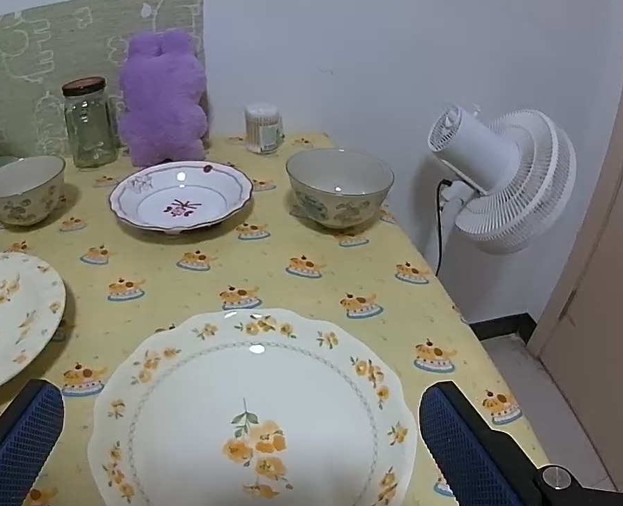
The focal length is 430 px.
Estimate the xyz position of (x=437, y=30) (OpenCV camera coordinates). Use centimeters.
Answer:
(26.1, -42.8, 73.5)

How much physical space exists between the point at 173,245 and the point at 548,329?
127.4 centimetres

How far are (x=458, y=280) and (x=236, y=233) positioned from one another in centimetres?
84.9

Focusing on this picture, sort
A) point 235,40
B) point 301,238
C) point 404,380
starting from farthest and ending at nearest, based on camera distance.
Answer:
point 235,40
point 301,238
point 404,380

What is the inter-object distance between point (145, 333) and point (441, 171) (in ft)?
2.50

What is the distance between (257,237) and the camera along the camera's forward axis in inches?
19.24

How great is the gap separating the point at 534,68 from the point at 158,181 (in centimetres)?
84.6

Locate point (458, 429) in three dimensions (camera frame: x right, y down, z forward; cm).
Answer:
(3.6, 4.0, 9.1)

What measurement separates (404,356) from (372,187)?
9.01 inches

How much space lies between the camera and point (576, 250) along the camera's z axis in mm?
1126

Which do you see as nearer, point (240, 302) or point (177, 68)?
point (240, 302)

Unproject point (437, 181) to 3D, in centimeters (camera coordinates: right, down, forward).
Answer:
(28.9, -16.1, 93.7)

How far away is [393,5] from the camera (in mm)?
688

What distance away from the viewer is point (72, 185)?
56.9 centimetres

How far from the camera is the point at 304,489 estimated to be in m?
0.25

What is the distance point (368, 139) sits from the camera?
83.5cm

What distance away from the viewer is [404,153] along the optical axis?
0.87 m

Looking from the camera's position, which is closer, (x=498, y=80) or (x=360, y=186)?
(x=360, y=186)

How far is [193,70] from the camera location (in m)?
0.60

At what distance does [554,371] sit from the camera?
123.8 centimetres

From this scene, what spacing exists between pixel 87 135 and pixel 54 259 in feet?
0.84

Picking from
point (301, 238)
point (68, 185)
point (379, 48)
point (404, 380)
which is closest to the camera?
point (404, 380)
